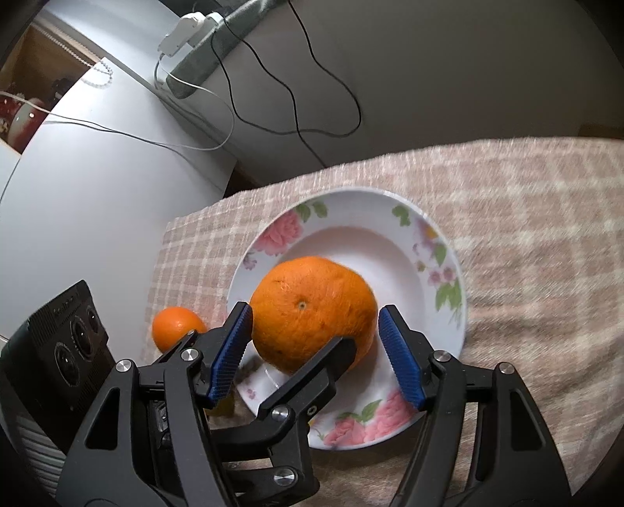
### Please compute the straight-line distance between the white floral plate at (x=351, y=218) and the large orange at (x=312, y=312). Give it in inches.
3.2 in

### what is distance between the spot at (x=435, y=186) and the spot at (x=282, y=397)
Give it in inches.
6.9 in

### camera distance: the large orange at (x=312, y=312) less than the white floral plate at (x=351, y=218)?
yes

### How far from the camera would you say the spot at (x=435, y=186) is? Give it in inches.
6.7 in

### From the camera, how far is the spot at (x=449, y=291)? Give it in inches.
4.3 in

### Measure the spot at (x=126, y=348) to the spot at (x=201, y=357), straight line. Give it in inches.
18.1 in

